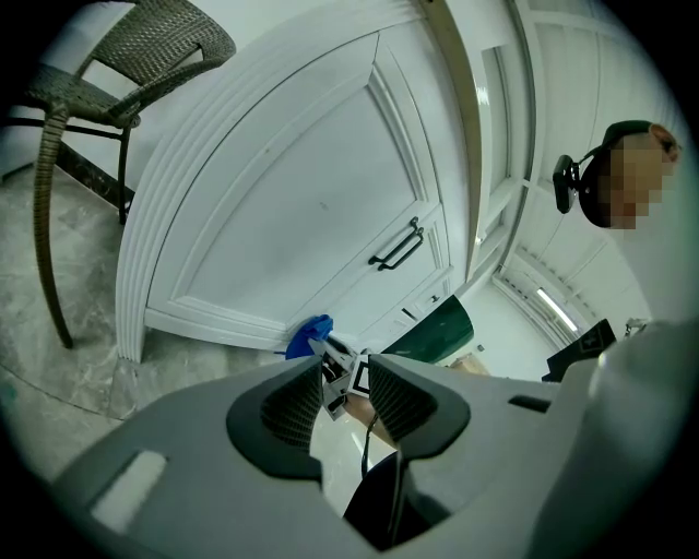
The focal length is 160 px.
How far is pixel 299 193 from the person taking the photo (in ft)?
0.573

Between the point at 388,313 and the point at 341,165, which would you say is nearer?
the point at 341,165

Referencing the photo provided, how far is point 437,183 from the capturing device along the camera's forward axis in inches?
9.96

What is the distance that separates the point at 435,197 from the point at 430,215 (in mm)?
40

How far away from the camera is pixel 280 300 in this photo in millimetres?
271

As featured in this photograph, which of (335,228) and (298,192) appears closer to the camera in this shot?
(298,192)

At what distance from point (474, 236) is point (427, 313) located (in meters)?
0.457

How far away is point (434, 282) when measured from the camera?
1.741ft

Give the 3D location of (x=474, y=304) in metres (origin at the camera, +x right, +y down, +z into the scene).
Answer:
(3.226, 0.743, 3.602)

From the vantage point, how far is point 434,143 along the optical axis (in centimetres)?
19.5

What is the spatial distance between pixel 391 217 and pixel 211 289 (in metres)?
0.300

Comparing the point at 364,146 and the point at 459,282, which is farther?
the point at 459,282

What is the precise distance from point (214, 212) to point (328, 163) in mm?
135

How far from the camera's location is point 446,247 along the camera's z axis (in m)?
0.418

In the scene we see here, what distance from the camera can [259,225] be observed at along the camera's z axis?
17.5cm

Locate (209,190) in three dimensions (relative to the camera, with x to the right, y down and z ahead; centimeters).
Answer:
(-13.7, -8.3, 12.3)

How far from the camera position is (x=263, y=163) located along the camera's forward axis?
0.440 ft
